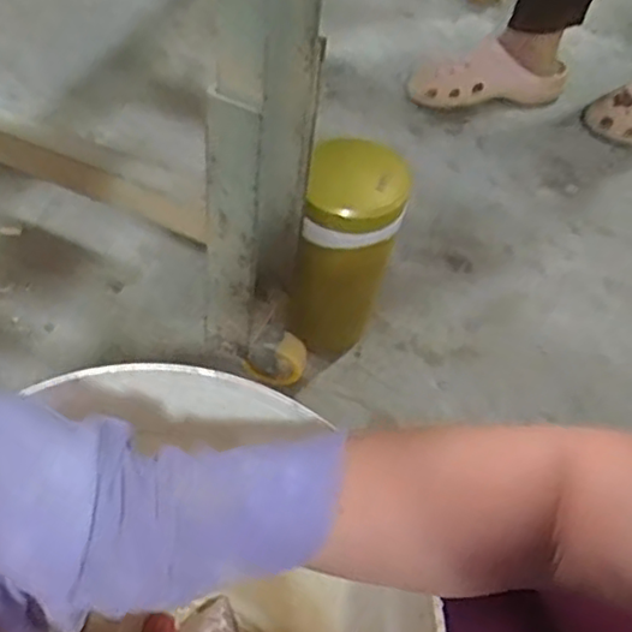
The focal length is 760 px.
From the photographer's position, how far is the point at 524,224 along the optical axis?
115.6cm

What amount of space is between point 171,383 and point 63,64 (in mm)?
1003

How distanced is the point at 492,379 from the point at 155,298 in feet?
1.409

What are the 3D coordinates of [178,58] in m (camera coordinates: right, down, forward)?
(-0.243, -0.439, 1.311)

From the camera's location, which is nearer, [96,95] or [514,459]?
[514,459]

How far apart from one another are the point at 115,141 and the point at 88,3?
0.428 metres

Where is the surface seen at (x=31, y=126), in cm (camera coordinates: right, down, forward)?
(-30.7, -20.3, 78.9)

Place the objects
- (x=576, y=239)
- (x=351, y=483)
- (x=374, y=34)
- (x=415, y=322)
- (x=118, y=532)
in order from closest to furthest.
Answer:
(x=118, y=532), (x=351, y=483), (x=415, y=322), (x=576, y=239), (x=374, y=34)

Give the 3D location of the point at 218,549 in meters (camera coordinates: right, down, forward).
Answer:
(-0.044, 0.103, 0.323)

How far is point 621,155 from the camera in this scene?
125.8 centimetres

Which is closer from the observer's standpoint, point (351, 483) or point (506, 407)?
point (351, 483)

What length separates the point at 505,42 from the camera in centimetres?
126.4

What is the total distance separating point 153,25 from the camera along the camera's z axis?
1.363 m

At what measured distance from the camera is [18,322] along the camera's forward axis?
2.910 feet

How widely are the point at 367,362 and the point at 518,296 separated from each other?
243mm

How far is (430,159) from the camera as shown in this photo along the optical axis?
1.228 meters

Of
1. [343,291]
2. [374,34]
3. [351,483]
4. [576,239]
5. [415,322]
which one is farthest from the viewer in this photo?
[374,34]

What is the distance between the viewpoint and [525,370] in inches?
37.87

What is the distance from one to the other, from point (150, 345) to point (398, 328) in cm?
31.2

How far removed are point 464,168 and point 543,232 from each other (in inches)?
5.97

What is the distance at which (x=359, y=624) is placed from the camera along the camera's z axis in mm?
493

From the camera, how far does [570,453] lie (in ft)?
1.174

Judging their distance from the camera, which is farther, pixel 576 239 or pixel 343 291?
pixel 576 239
